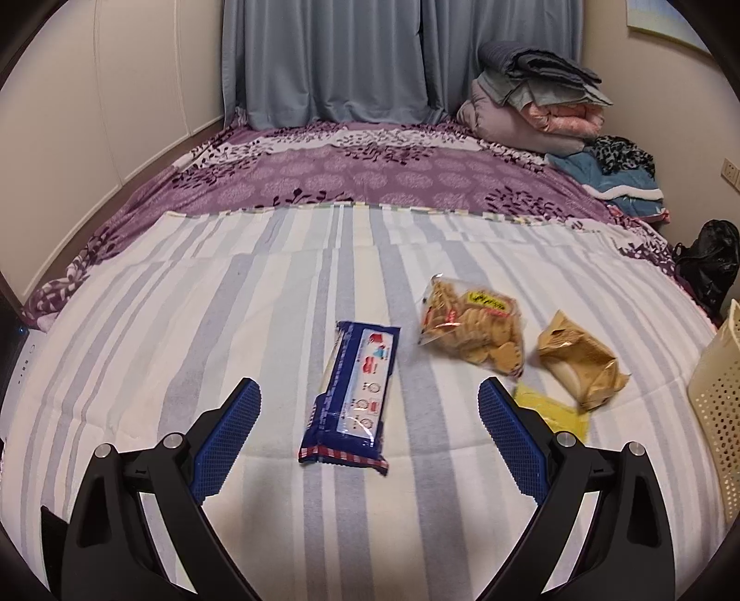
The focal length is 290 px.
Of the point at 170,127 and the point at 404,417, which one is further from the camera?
the point at 170,127

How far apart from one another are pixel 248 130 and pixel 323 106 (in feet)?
1.214

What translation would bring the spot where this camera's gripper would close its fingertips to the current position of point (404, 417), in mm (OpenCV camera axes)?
(27, 45, 55)

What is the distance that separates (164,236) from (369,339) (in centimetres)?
51.0

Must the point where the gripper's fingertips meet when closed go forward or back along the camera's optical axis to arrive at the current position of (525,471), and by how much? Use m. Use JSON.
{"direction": "back", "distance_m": 0.065}

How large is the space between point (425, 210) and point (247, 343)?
0.448 metres

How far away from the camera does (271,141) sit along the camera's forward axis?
91.9cm

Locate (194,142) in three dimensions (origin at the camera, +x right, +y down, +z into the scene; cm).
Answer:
(-68.5, -64.2, 84.7)

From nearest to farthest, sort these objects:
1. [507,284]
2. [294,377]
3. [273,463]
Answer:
[273,463], [294,377], [507,284]

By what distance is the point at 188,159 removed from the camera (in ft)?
2.579

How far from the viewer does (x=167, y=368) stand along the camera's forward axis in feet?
0.675

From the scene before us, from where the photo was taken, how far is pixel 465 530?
126 millimetres

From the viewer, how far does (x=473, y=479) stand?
151 millimetres

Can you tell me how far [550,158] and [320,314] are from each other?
1236 mm

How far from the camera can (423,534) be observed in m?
0.126

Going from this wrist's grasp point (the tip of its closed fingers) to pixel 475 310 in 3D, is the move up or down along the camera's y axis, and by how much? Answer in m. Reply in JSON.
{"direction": "up", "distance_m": 0.029}

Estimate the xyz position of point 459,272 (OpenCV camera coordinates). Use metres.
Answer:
(0.106, -0.035, 0.314)

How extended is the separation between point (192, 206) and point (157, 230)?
0.418 feet

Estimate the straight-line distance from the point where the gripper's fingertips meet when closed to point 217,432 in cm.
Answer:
7.4

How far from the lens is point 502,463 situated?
0.513ft

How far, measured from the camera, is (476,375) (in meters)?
0.209

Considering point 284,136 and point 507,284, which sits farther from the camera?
point 284,136

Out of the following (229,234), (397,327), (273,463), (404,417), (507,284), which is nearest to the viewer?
(273,463)

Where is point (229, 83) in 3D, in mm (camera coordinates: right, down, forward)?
(-610, -975, 872)

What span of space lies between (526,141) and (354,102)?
79.9 centimetres

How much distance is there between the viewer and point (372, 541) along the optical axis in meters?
0.124
